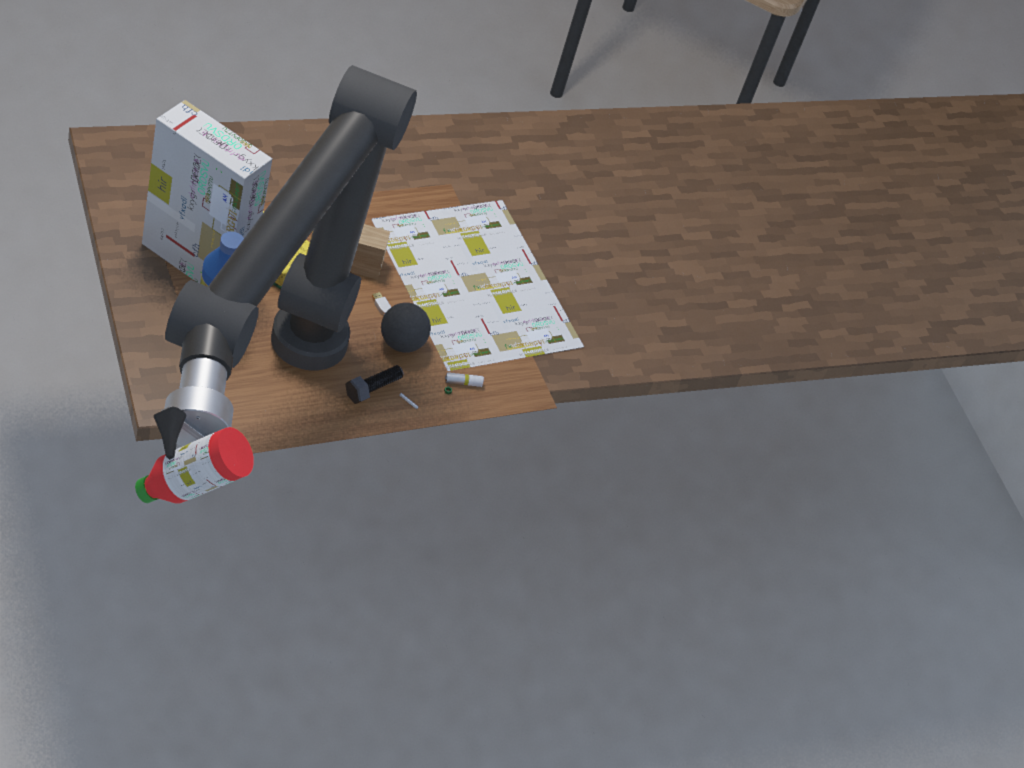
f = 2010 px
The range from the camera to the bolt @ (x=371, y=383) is 8.7 feet.
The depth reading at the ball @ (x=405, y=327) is 8.8 feet.
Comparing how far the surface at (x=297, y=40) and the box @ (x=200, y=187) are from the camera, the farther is the surface at (x=297, y=40).
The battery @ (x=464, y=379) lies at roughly 8.9 feet from the camera.
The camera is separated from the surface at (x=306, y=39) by 13.8 feet.
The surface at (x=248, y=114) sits 13.1 feet from the camera.
